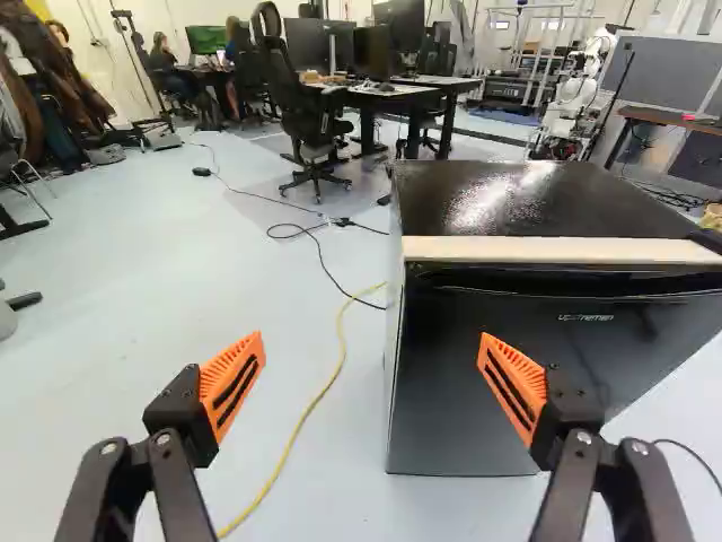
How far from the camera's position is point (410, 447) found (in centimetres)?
65.5

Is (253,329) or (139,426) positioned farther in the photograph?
(253,329)

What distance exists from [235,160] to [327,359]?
304.5 centimetres

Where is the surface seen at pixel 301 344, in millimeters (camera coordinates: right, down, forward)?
(-304, 270, 1150)

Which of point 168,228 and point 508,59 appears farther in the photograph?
point 508,59

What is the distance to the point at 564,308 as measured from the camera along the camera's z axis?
0.331 metres

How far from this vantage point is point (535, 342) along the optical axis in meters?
0.376

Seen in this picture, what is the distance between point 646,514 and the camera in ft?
0.254

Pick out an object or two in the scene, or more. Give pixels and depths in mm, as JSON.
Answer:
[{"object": "fridge", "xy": [451, 395], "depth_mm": 480}]

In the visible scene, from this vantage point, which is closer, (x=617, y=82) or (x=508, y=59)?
(x=617, y=82)

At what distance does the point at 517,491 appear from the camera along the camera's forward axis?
759 millimetres

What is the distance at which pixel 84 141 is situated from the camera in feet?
9.859

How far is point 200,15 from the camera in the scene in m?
4.033

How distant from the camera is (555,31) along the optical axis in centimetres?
468.6

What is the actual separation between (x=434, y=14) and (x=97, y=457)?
7548mm

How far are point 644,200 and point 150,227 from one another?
8.575 ft

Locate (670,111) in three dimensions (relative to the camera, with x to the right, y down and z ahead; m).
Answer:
(2.600, -1.490, 2.237)

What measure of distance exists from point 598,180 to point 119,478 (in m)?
0.729
